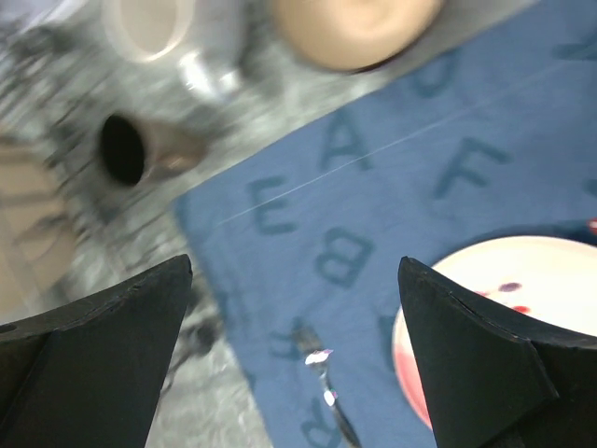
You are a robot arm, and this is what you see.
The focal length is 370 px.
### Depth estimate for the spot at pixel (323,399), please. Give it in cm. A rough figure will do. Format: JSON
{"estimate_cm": 38}

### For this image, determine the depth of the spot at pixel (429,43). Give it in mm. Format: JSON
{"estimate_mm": 288}

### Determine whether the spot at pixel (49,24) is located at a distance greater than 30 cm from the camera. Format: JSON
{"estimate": true}

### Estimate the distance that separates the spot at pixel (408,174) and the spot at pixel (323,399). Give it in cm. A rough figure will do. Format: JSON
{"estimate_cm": 25}

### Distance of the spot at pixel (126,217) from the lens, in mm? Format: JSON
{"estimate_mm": 448}

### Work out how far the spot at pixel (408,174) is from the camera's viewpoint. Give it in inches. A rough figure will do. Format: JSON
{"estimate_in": 12}

